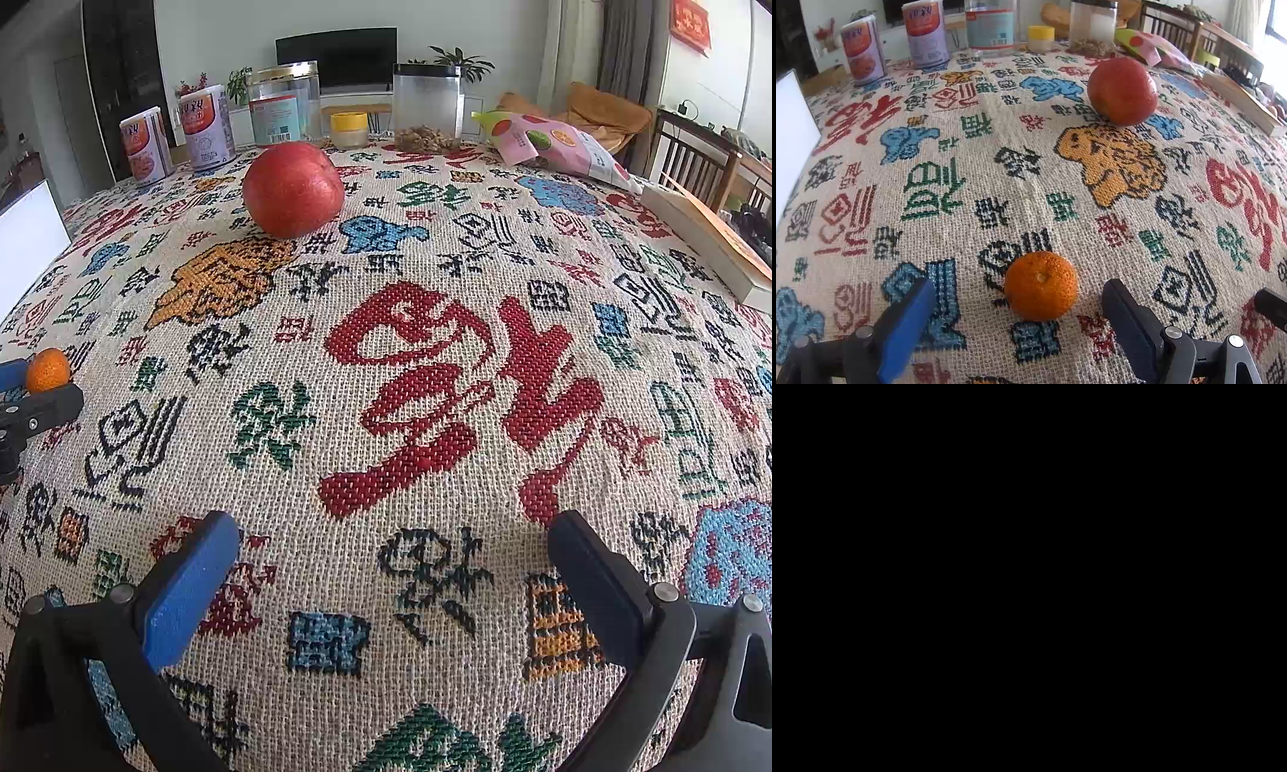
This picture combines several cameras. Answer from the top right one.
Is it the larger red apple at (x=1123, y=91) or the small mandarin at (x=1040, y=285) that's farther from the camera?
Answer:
The larger red apple.
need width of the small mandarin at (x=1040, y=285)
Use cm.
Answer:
3.2cm.
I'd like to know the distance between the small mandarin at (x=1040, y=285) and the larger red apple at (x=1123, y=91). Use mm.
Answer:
169mm.
